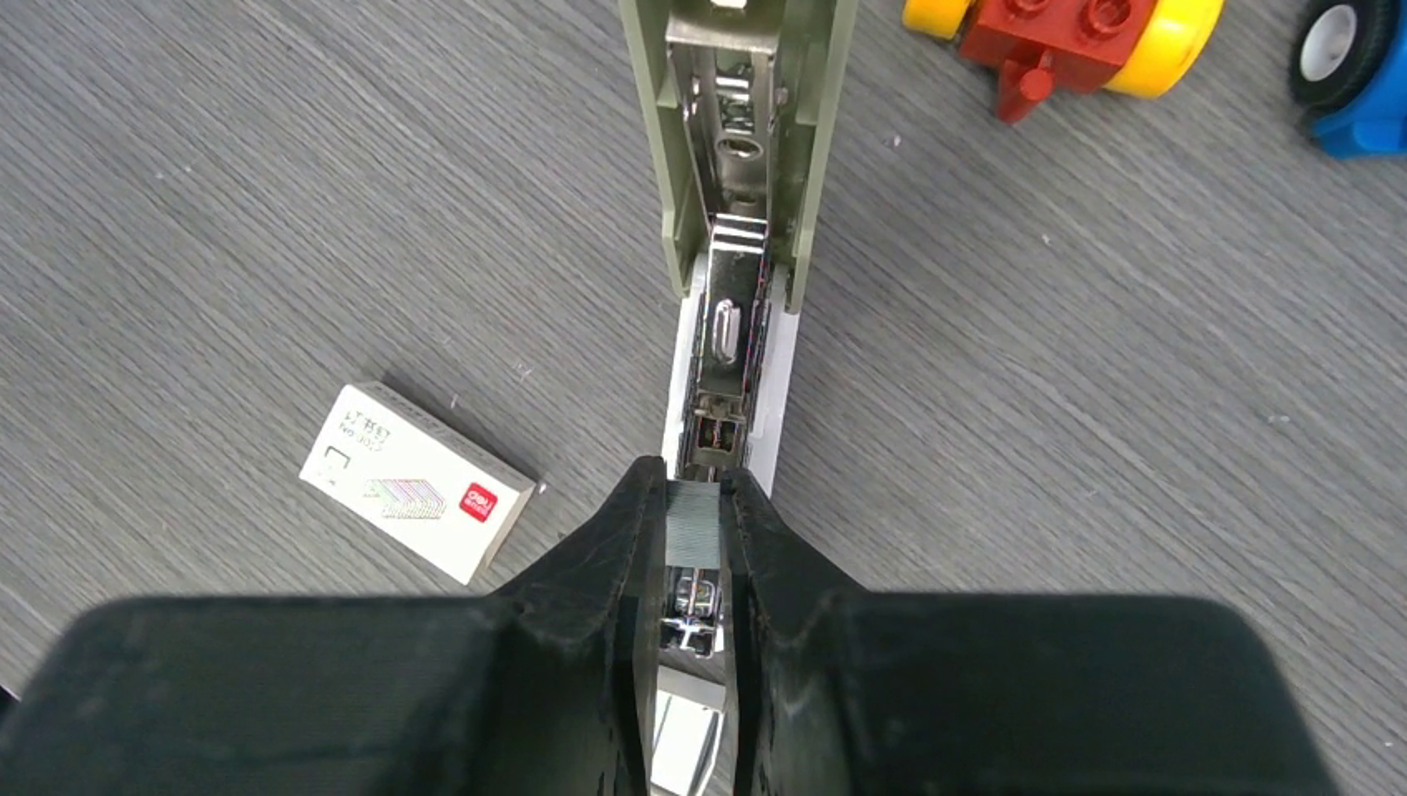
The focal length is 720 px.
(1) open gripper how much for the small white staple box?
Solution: 32 mm
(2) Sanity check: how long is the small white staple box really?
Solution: 56 mm
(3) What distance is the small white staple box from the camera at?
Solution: 188 mm
